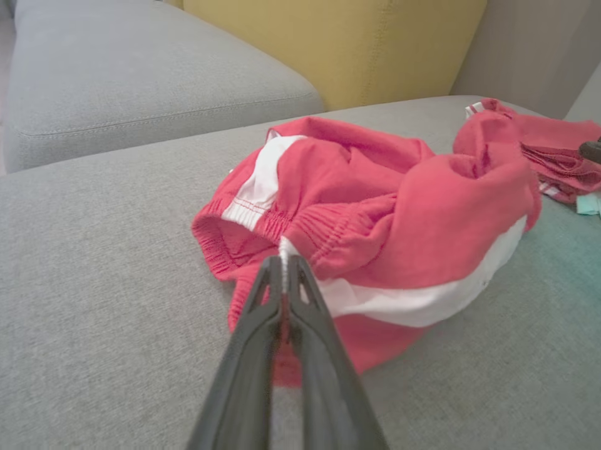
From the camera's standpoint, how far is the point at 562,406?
0.549 feet

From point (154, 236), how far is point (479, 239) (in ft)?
0.640

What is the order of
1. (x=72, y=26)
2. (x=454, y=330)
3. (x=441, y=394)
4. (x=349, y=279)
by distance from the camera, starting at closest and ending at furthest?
(x=349, y=279) < (x=441, y=394) < (x=454, y=330) < (x=72, y=26)

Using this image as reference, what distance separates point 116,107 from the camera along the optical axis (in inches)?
17.66

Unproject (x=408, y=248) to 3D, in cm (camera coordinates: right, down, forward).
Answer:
(4.2, 0.9, 12.1)

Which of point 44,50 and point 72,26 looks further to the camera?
point 72,26

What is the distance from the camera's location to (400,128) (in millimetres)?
399

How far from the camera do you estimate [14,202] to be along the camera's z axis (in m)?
0.236

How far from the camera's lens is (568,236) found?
27.2cm

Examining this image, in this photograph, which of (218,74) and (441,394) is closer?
(441,394)

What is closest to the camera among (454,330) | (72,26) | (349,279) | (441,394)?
(349,279)

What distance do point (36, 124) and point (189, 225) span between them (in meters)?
0.370

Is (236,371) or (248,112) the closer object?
(236,371)

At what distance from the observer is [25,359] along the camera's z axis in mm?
141

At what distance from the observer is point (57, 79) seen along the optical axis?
1.556ft

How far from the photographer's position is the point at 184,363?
15.1 centimetres

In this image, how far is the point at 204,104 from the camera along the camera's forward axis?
1.662 ft

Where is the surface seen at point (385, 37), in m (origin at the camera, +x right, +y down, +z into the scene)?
(0.152, -0.338, 0.568)

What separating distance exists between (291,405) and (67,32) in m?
0.930

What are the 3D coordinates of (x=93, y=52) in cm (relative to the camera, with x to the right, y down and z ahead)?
(-39.7, -33.4, 56.6)

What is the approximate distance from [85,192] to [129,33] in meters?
0.632

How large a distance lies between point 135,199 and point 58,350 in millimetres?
131
